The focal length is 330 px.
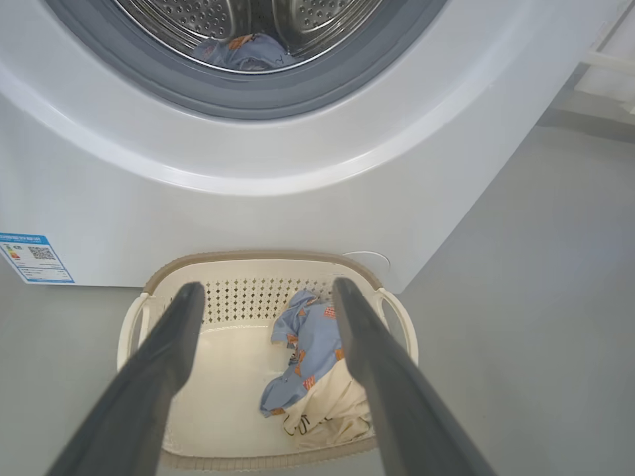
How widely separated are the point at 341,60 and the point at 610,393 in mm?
639

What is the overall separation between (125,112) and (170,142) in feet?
0.149

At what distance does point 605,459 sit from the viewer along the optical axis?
46.6 cm

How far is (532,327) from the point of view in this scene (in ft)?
1.944

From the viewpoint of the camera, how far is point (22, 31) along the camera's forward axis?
197 mm

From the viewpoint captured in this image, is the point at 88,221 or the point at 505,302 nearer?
the point at 88,221

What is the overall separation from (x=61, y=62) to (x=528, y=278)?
775 mm

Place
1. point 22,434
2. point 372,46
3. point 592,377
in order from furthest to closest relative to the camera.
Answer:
1. point 592,377
2. point 22,434
3. point 372,46

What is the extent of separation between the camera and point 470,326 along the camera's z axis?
0.562 m

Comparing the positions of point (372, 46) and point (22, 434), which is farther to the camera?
point (22, 434)

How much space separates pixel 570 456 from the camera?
0.459 metres

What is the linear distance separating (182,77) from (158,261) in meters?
0.238

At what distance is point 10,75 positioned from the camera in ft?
0.703

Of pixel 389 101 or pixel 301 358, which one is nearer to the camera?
pixel 389 101

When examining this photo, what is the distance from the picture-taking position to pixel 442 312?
0.569m

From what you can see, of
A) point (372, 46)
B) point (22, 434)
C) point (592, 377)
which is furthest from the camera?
point (592, 377)

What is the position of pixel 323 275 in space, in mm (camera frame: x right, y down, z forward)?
(7, 50, 441)

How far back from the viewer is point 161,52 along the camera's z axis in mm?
260

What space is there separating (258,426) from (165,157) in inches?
12.93

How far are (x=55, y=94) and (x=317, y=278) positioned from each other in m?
0.344

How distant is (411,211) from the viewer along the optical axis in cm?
40.0

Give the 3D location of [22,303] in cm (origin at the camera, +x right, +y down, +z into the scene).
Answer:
(-41.0, 9.3, 40.4)

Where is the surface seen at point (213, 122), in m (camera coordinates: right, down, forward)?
(-0.094, -0.104, 0.284)
